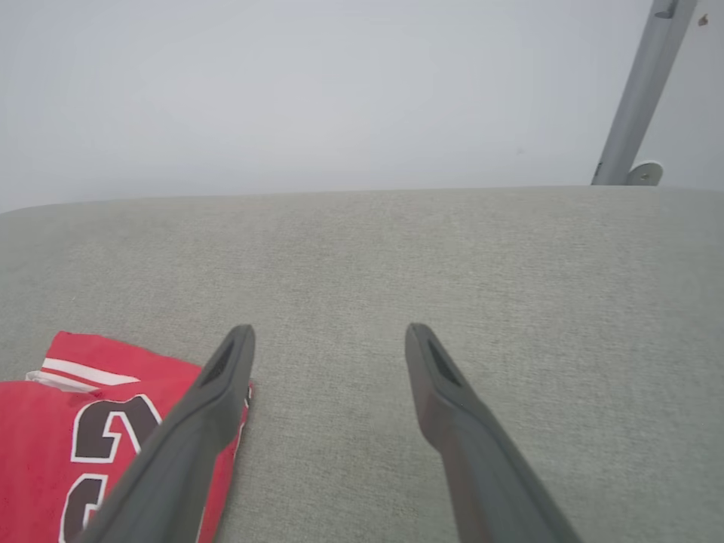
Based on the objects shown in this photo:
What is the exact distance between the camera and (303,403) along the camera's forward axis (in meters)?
0.251

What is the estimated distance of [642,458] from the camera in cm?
21.7

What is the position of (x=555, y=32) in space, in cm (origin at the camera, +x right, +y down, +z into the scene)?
(21.8, -27.0, 43.8)

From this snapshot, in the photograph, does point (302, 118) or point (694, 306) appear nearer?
point (694, 306)

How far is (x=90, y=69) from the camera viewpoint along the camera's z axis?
0.514 meters

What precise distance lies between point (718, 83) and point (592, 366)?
0.521 meters

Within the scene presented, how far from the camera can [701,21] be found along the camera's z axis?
473 mm

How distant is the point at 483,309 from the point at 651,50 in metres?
0.454

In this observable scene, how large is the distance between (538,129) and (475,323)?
1.180 feet

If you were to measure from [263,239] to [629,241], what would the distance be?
1.082ft

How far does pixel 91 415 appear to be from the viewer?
199 millimetres

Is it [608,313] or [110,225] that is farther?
[110,225]

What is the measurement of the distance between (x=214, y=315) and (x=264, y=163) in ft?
1.191

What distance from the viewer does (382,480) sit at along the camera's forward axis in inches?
8.64

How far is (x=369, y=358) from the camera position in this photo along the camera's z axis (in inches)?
10.63

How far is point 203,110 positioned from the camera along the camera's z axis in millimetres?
544

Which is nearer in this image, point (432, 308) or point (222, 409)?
point (222, 409)

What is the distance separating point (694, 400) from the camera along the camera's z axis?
23.7cm

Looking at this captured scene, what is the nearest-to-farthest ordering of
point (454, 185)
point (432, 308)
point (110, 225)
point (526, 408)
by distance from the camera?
point (526, 408)
point (432, 308)
point (110, 225)
point (454, 185)

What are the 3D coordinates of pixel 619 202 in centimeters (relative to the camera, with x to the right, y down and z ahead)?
(24.7, -6.7, 38.5)

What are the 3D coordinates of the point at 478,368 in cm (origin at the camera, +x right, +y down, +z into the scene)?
(7.7, 6.4, 25.9)

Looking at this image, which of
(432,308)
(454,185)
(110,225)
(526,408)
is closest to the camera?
(526,408)

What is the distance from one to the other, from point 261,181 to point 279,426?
1.558 feet
